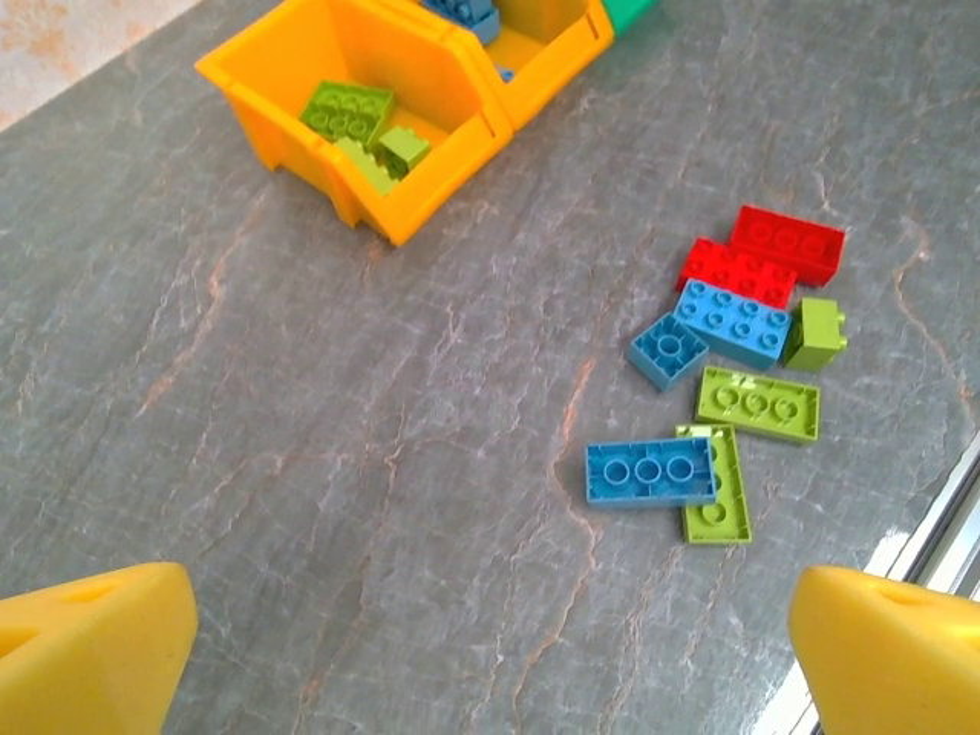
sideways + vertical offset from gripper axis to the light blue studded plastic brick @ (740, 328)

14.5 centimeters right, 5.9 centimeters down

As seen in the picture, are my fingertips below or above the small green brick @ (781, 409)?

below

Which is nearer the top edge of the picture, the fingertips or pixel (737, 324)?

pixel (737, 324)

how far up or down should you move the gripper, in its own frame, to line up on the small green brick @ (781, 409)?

9.7 centimeters down

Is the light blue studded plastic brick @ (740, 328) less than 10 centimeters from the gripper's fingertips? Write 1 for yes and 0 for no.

0

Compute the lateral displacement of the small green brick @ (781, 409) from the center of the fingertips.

16.6 centimeters right

